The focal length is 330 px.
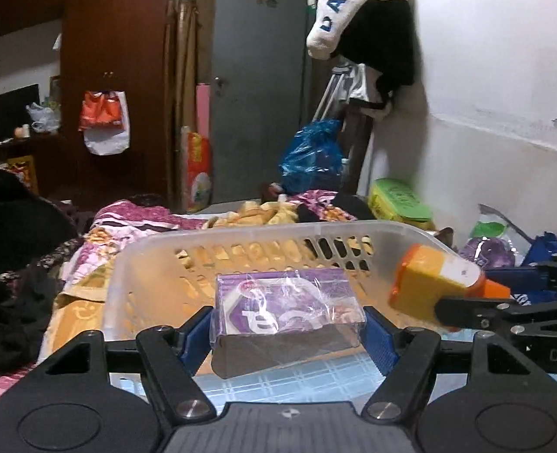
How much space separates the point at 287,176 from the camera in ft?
4.96

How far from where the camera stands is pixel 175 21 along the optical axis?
2027 mm

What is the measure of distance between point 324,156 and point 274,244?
1.28 meters

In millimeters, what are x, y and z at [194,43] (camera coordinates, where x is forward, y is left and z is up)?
(2239, 678, 1462)

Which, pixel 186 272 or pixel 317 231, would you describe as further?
pixel 317 231

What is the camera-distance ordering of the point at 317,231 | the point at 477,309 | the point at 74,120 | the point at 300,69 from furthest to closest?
1. the point at 300,69
2. the point at 74,120
3. the point at 317,231
4. the point at 477,309

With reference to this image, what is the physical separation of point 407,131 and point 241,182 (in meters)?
1.67

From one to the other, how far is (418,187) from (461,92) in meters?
0.43

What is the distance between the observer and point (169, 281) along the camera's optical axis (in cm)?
26.3

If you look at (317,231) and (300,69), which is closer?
(317,231)

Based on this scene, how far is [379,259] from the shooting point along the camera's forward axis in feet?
1.08

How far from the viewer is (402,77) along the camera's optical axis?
1151 mm

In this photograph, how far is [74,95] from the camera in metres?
1.81

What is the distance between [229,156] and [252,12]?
1210 millimetres

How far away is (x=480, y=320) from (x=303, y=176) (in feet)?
4.47

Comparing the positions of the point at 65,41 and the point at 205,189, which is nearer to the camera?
the point at 65,41

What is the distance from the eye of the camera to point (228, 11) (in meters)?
2.11

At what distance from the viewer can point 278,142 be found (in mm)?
2678

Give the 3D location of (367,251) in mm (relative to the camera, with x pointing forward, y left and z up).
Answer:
(325, -91, -25)

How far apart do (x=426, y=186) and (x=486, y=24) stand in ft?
2.22

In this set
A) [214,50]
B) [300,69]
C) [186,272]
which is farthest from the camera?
[300,69]

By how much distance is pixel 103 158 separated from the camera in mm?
2057

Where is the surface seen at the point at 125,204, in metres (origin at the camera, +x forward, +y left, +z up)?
(1.156, 0.592, 0.090)
